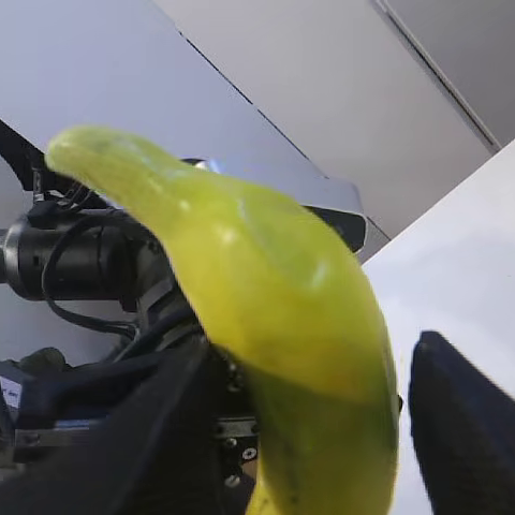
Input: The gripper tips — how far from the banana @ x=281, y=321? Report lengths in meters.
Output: Distance is 0.020 m.
